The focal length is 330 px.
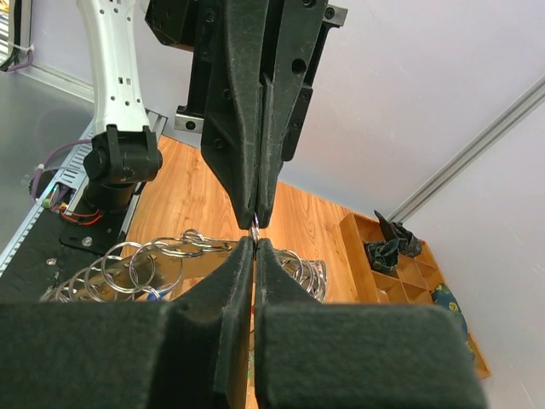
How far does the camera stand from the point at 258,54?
15.5cm

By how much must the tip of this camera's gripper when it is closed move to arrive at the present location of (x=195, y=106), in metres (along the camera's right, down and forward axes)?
(-0.038, -0.077, 0.048)

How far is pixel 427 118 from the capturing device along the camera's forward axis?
80.5 centimetres

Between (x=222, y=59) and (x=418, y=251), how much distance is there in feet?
2.482

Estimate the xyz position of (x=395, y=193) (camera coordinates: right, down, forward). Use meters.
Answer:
(0.367, -0.025, 0.966)

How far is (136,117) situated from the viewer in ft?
1.458

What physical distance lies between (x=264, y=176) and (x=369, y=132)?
0.735 metres

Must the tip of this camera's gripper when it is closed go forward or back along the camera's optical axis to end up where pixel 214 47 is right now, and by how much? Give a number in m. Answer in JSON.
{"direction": "forward", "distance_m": 0.020}

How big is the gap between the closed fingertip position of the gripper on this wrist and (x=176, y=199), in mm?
496

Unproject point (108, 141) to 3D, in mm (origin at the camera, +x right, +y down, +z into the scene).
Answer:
(-202, -77, 412)

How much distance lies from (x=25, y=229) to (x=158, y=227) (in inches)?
7.18

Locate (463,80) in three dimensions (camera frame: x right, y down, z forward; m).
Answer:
(0.440, -0.276, 0.744)

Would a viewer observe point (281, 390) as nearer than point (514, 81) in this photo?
Yes

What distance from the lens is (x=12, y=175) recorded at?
1.577ft

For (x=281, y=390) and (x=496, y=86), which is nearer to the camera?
(x=281, y=390)

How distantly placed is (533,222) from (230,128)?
779 mm

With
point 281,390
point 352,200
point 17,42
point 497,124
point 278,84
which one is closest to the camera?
point 281,390

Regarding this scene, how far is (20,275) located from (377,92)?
736 millimetres

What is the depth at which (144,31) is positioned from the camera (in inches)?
25.49

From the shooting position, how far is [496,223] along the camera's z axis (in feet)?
2.479

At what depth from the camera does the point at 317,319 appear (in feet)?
0.107

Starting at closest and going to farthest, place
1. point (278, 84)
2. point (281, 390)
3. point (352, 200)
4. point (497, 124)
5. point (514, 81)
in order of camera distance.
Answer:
point (281, 390)
point (278, 84)
point (514, 81)
point (497, 124)
point (352, 200)

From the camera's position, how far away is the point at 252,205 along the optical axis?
146 millimetres

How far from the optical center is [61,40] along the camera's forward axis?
64.1 centimetres

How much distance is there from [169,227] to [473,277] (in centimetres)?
68.8

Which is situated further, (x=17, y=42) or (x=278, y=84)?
(x=17, y=42)

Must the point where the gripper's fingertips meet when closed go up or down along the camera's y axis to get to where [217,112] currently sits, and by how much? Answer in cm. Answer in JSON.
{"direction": "up", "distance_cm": 6.7}
